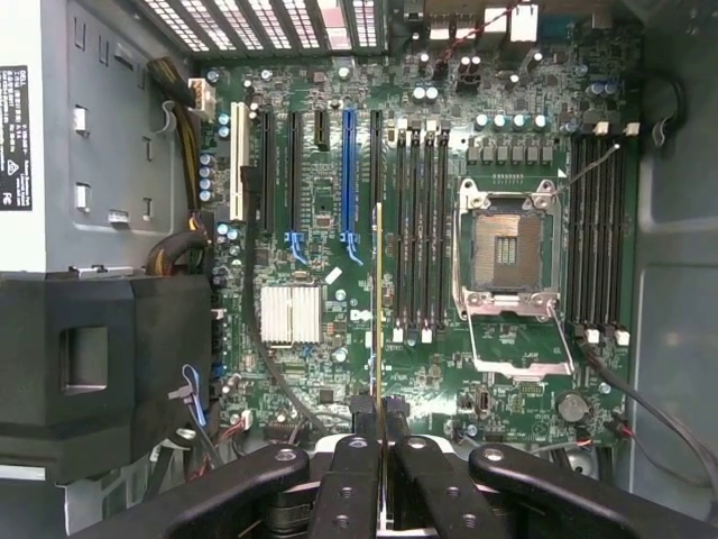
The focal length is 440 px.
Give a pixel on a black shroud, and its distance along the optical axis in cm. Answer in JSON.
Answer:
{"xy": [100, 361], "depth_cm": 21.7}

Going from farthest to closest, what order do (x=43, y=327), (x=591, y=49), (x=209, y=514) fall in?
(x=591, y=49), (x=43, y=327), (x=209, y=514)

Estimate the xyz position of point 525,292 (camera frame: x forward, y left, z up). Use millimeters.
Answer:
(320, -122, -13)

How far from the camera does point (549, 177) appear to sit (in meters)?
0.317

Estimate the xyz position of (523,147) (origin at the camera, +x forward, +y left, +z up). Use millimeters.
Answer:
(317, -119, 92)

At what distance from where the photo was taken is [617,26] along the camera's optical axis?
0.304 meters

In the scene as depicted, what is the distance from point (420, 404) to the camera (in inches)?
13.13

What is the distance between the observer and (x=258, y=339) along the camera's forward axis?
333 millimetres

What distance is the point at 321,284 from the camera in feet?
1.101

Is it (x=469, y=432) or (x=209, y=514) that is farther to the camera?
(x=469, y=432)

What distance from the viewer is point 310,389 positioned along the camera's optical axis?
0.339m

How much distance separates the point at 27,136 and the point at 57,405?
0.124 m

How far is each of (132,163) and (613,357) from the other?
351 millimetres

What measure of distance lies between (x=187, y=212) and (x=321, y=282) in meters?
0.114

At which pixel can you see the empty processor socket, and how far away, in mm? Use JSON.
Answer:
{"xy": [507, 249], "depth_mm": 321}

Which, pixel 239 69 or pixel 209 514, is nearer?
pixel 209 514

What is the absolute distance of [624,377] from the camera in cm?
32.0

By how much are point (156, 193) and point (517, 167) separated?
0.829ft

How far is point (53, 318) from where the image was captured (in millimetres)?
199

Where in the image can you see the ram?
(378, 314)
